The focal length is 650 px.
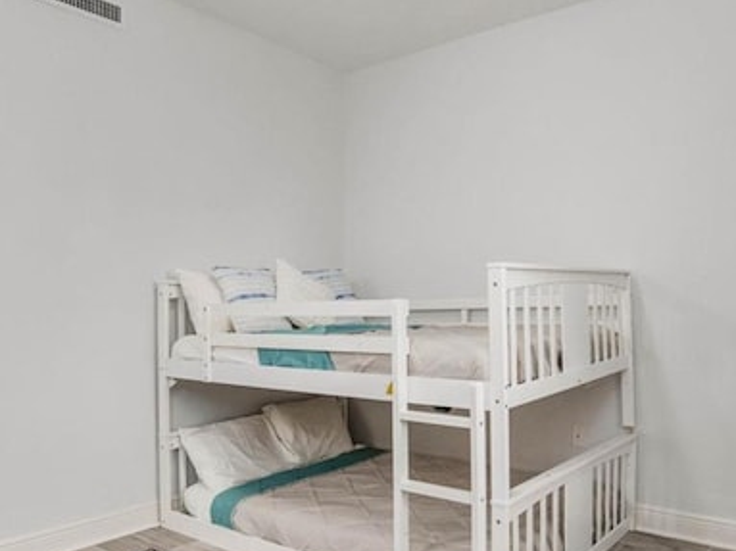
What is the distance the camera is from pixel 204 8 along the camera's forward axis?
3.23 metres

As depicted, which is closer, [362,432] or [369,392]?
[369,392]

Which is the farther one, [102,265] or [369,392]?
[102,265]

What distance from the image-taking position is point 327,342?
7.77ft

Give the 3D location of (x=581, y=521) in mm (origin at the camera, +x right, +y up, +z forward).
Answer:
(808, -931, 2356)

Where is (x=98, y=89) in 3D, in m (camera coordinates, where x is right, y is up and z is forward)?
(-1.14, 0.79, 2.87)

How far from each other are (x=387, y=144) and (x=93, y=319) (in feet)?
6.21

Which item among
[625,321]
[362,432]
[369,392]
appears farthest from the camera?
[362,432]

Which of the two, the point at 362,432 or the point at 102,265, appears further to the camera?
the point at 362,432

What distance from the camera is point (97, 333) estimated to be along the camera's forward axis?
9.25 ft

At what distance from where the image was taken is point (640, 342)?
2.81 m

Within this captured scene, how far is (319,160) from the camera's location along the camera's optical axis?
154 inches

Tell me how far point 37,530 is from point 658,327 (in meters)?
2.71

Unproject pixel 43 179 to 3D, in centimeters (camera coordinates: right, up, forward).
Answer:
(-130, 38, 268)

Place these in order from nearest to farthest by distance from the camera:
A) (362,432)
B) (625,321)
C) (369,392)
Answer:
(369,392), (625,321), (362,432)

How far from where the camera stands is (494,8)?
312cm

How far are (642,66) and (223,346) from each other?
2205 millimetres

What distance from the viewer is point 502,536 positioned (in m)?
1.87

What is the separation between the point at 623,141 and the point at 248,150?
187 centimetres

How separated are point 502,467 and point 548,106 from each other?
6.30ft

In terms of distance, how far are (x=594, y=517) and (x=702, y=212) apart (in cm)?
134

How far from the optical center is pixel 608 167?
2930mm

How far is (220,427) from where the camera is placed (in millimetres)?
3110
